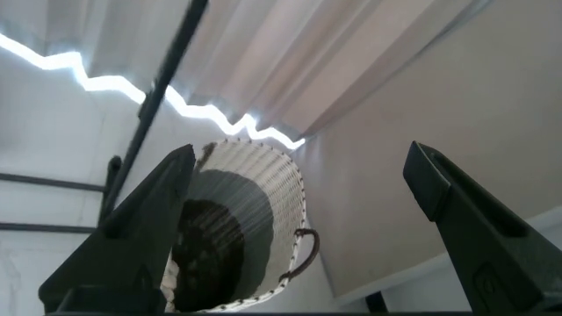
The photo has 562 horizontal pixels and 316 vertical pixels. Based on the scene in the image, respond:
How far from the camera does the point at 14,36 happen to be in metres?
0.810

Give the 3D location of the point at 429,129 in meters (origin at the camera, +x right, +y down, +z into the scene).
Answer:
(0.596, -0.116, 1.111)

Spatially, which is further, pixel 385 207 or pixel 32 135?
pixel 385 207

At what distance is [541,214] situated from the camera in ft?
2.697

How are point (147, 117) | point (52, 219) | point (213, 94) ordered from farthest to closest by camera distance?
point (213, 94)
point (52, 219)
point (147, 117)

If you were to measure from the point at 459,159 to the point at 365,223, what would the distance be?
442 millimetres

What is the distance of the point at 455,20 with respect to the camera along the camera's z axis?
1.068 m

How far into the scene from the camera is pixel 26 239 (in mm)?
696

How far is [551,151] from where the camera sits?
844mm

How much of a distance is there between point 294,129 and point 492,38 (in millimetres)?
856

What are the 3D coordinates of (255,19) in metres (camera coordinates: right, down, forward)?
(-0.077, -0.449, 0.910)

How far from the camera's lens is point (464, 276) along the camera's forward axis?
13.8 centimetres

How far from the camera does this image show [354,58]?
1.094 meters

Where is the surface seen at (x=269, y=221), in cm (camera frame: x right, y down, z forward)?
(-3.0, 19.1, 86.2)

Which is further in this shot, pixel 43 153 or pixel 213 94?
pixel 213 94

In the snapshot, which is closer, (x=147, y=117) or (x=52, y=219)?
(x=147, y=117)

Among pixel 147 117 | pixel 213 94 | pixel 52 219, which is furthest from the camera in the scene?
pixel 213 94

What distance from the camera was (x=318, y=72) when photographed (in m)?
1.122

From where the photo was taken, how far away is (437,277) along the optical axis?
1076 millimetres

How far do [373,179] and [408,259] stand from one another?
346mm

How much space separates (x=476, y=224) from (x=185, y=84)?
1.089 meters

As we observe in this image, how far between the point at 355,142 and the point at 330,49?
18.30 inches

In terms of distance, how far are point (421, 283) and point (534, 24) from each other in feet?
3.318
